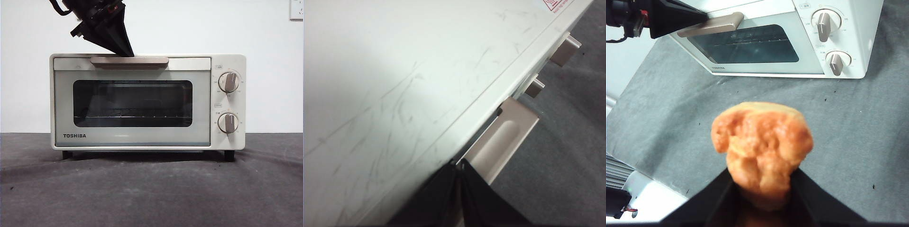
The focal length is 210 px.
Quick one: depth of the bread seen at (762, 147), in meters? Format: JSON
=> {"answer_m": 0.087}
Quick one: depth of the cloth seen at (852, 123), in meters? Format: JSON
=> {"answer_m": 0.348}
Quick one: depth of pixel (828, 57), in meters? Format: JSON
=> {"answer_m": 0.322}
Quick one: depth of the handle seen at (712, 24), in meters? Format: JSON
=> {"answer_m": 0.328}
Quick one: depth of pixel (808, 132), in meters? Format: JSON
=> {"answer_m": 0.091}
